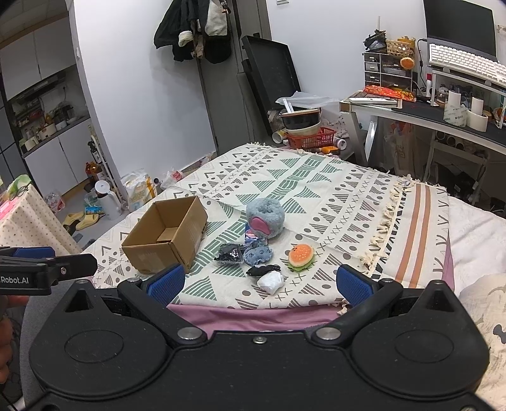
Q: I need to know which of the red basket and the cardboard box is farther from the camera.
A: The red basket lies farther out.
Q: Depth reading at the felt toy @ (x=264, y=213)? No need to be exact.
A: The depth is 54 centimeters.
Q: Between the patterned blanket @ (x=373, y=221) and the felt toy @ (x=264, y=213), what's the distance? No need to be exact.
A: That's roughly 28 centimeters.
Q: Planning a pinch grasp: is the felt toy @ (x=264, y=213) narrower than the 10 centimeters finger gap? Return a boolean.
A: true
